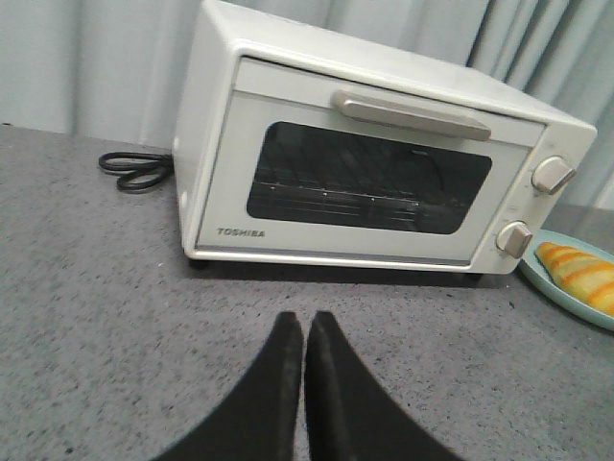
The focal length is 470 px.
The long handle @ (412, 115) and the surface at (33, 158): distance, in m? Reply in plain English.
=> Taking depth into account, the long handle @ (412, 115) and the surface at (33, 158) are 0.397 metres apart.
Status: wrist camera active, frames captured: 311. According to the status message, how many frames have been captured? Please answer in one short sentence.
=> The status message reports that 311 frames have been captured.
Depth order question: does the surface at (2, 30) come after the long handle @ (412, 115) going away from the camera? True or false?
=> true
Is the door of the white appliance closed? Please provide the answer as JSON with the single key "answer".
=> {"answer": "yes"}
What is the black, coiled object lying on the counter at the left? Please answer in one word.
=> Cord
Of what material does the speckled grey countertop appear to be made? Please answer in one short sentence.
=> The countertop appears to be made of granite or a similar speckled stone.
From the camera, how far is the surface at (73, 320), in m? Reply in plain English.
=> The surface at (73, 320) appears at a camera distance of 0.335 metres.
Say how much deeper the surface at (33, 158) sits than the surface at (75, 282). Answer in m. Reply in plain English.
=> The surface at (33, 158) is farther from the camera than the surface at (75, 282) by 0.138 metres.
